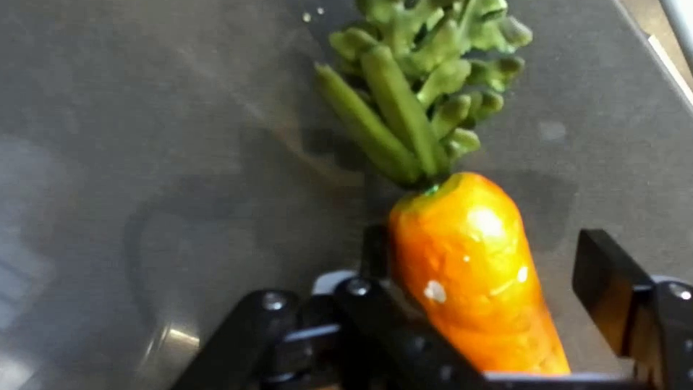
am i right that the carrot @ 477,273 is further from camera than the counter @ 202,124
nope
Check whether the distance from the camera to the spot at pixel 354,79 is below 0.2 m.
yep
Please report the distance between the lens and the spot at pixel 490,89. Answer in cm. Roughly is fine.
15
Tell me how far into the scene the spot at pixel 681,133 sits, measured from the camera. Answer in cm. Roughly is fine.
16
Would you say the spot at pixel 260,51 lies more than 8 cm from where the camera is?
yep
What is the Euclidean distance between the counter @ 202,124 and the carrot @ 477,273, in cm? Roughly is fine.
9
